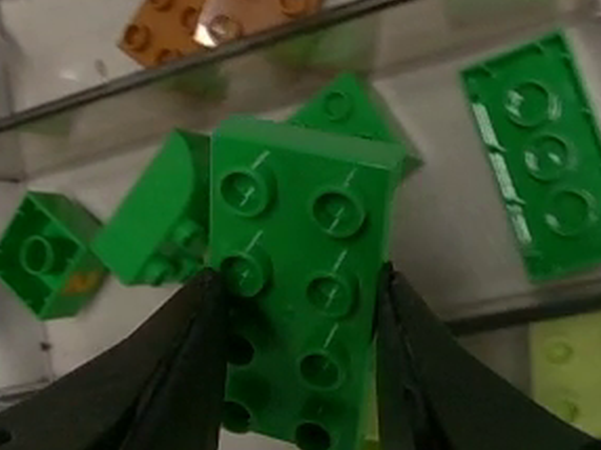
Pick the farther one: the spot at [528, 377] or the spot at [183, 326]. That would be the spot at [528, 377].
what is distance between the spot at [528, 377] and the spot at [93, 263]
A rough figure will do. Roughly 15 cm.
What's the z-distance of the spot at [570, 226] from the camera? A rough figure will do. 22 cm or so.
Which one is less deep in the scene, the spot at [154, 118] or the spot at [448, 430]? That would be the spot at [448, 430].
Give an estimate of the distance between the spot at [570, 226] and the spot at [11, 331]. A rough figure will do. About 20 cm, straight-line.
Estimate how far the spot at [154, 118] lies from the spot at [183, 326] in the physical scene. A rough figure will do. Approximately 16 cm.
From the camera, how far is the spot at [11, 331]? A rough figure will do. The depth is 30 cm.
